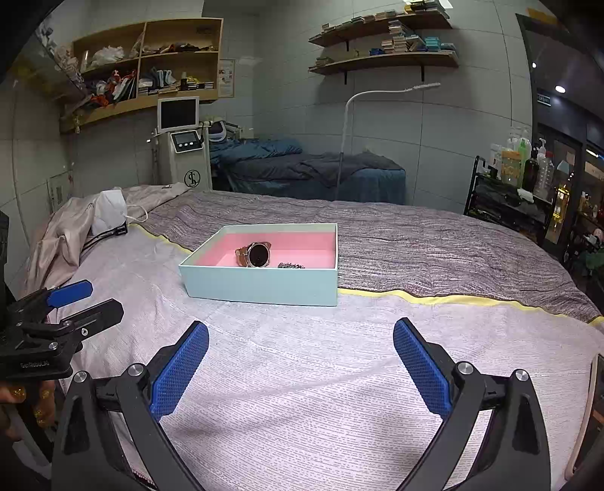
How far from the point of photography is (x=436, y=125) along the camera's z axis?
1.088 metres

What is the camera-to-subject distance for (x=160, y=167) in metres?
1.416

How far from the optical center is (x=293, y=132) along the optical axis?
2.167 meters

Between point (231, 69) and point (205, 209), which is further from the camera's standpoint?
point (231, 69)

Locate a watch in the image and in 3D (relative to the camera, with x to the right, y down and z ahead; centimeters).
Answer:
[257, 255], at (-6.7, 0.1, 34.3)

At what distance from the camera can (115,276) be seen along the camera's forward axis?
0.994 ft

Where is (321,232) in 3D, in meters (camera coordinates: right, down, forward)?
(0.032, -0.035, 0.374)

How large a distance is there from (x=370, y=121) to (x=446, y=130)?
0.596 meters

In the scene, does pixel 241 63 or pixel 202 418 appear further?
pixel 241 63

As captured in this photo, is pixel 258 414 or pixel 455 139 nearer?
pixel 258 414

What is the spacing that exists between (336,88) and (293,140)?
70.1 centimetres

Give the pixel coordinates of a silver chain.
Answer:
(291, 265)

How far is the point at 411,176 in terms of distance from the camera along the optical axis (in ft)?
4.492

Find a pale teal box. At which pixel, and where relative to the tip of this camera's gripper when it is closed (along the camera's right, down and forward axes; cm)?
[261,285], offset (-4.7, -0.2, 12.8)

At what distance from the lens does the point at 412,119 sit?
120.0cm

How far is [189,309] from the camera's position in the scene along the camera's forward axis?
0.857 feet

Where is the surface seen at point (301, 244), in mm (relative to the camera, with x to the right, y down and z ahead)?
(0, -16, 389)

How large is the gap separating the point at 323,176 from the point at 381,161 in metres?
0.403

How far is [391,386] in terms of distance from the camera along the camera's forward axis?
5.76 inches

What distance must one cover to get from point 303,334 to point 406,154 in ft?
4.989
